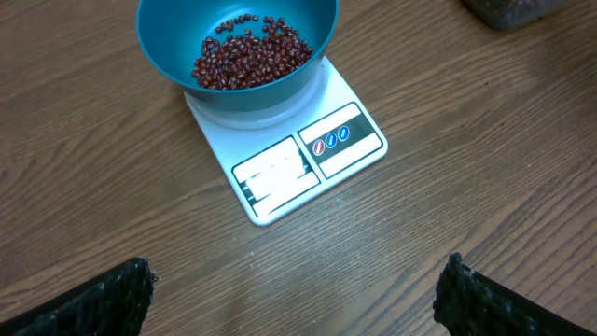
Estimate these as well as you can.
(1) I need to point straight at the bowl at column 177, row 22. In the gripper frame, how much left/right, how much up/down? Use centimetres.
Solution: Move 11.6 centimetres left and 7.1 centimetres up.
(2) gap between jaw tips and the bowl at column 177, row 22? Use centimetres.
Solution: Around 28.3 centimetres, I'd say.
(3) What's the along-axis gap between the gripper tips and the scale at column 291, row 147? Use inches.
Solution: Around 7.9 inches forward.
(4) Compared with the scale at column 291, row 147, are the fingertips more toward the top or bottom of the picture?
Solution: The fingertips are closer to the bottom edge than the scale at column 291, row 147.
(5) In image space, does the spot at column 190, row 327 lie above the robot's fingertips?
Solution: No.
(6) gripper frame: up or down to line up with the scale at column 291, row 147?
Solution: Go down.
